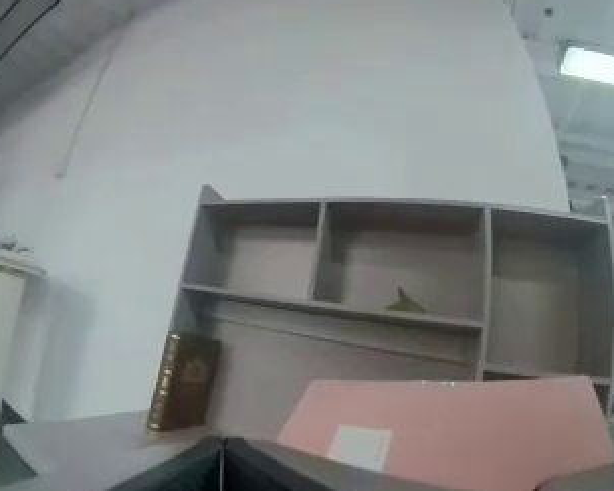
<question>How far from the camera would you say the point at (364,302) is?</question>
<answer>Roughly 675 mm from the viewpoint.</answer>
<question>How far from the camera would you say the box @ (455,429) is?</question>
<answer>Roughly 257 mm from the viewpoint.</answer>
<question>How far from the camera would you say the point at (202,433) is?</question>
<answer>Roughly 585 mm from the viewpoint.</answer>
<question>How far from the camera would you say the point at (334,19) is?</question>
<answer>Roughly 1050 mm from the viewpoint.</answer>
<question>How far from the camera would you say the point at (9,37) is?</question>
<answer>Roughly 1214 mm from the viewpoint.</answer>
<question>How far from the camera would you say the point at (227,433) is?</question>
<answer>Roughly 626 mm from the viewpoint.</answer>
